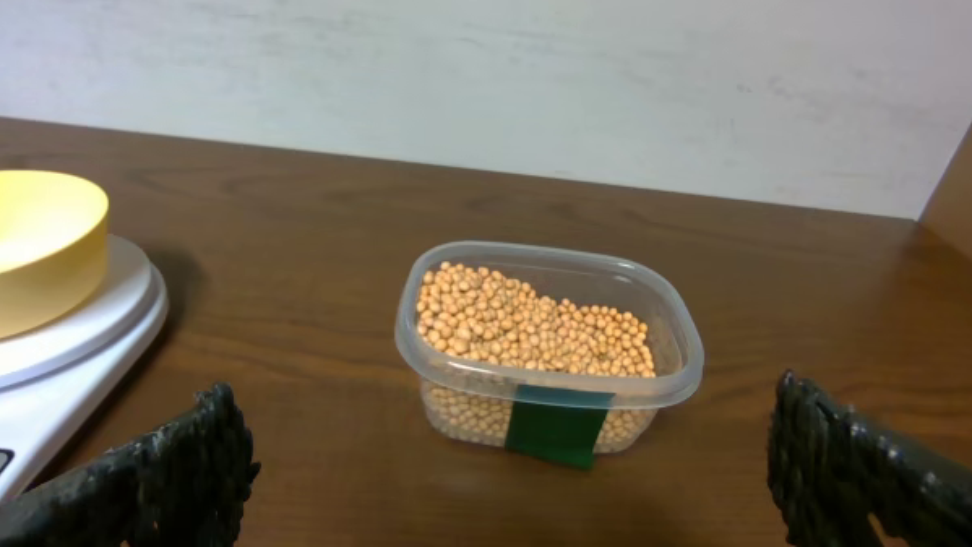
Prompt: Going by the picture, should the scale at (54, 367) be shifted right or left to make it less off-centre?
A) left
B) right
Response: B)

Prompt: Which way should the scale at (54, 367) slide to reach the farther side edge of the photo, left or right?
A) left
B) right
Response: B)

